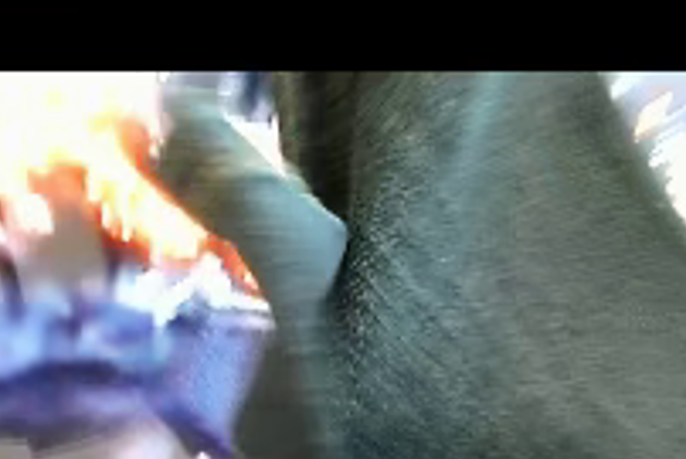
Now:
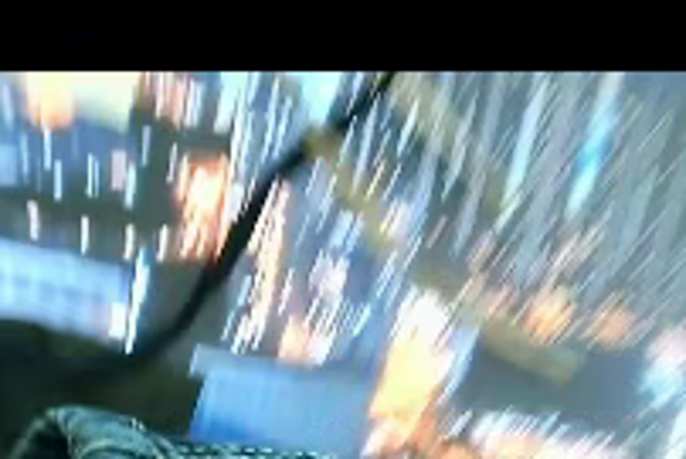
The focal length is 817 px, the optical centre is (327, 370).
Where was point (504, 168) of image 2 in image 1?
out of view
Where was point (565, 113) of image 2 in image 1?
out of view
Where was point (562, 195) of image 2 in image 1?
out of view
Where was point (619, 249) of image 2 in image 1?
out of view
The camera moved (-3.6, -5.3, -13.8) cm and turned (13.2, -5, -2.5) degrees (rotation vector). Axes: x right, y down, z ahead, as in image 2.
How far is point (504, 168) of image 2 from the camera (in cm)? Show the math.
Same point in image 1: out of view, so can't triangulate
Depth by eye ~ 38.0 cm
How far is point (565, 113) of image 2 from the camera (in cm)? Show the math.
Same point in image 1: out of view, so can't triangulate
Depth by eye ~ 38.8 cm
